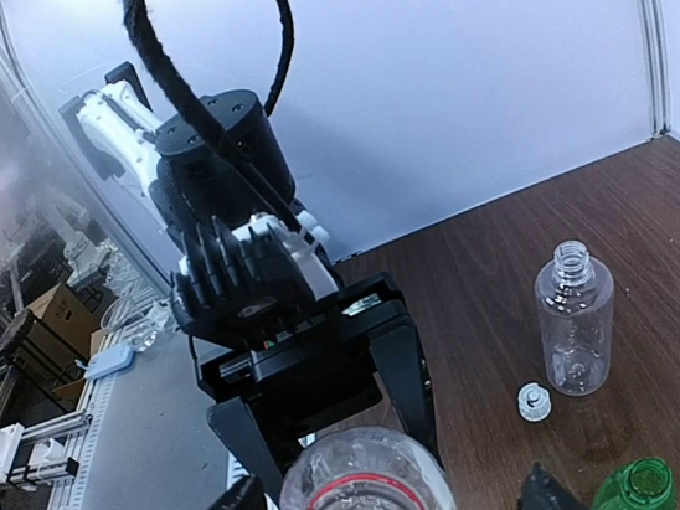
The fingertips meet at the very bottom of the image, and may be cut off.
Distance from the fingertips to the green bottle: 17.5 centimetres.
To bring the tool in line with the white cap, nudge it right.
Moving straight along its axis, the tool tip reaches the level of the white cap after 24.1 centimetres.
